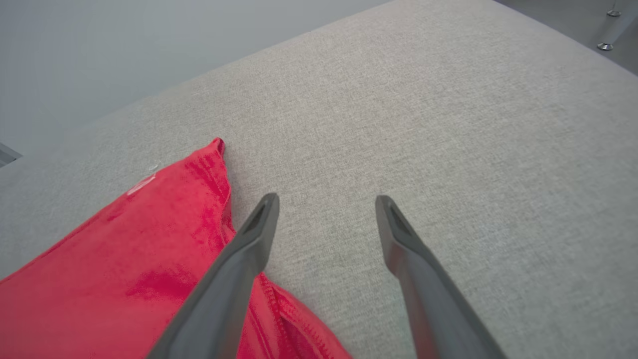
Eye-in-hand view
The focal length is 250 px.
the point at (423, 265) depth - 0.07 meters
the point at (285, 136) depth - 0.21 meters
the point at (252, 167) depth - 0.20 meters
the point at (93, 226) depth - 0.20 meters
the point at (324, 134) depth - 0.20 meters
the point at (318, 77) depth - 0.26 meters
